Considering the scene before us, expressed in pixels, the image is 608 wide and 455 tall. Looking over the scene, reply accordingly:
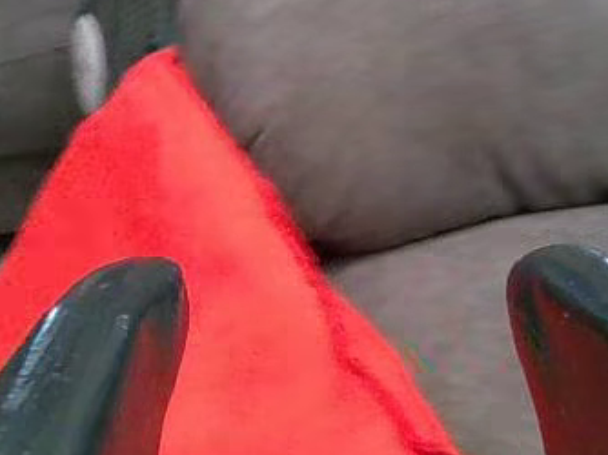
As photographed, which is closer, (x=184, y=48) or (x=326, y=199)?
(x=326, y=199)

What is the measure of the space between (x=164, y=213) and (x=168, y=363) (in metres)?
0.263

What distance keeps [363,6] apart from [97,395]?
0.374m

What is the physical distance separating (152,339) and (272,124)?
0.312 m

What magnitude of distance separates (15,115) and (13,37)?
0.096 metres

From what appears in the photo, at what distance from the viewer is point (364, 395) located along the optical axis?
0.247 meters

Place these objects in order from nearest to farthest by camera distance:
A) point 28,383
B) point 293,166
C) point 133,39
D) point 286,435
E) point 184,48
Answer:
point 28,383, point 286,435, point 293,166, point 184,48, point 133,39

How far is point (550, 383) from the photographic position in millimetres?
93

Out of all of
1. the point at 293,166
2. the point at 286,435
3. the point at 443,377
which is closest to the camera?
the point at 286,435

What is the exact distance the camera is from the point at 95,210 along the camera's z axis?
1.315 ft

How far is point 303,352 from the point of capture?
26.5 cm

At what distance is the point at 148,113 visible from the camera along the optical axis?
40.7cm

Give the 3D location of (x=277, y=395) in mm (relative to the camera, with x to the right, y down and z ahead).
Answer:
(-9, 56, 248)

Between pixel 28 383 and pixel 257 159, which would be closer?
pixel 28 383

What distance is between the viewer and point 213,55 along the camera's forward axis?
42.0 cm

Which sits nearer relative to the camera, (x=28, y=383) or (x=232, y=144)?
(x=28, y=383)

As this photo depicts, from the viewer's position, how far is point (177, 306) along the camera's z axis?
0.320 feet

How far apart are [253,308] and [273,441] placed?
64 millimetres

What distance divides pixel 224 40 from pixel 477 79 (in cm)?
14.3

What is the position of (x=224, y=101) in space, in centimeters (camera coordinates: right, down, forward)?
(-4.4, -7.0, 40.3)

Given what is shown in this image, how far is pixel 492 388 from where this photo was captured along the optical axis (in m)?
0.296

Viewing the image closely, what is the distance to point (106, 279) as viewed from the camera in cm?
8.7

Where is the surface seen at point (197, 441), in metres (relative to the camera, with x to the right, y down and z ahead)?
(-0.035, 0.071, 0.244)
